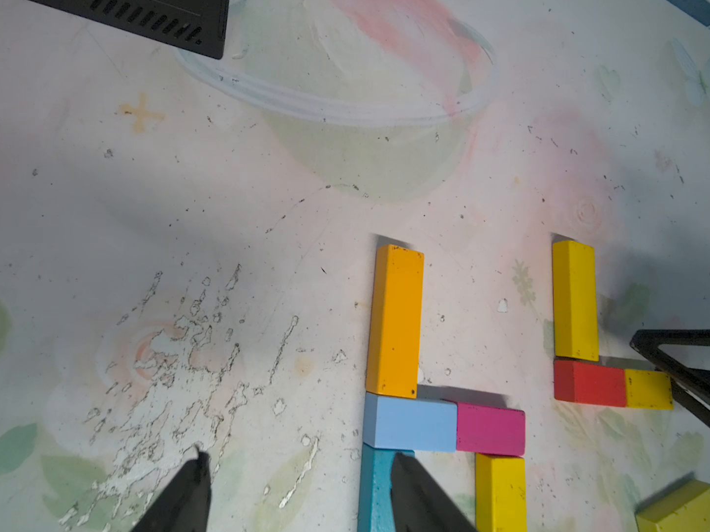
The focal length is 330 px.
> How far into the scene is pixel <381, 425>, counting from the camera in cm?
20 centimeters
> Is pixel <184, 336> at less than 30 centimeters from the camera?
Yes
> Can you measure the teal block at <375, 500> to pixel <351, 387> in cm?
6 centimeters
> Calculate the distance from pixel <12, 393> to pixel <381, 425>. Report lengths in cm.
19 centimeters
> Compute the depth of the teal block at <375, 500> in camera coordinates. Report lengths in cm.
20 centimeters
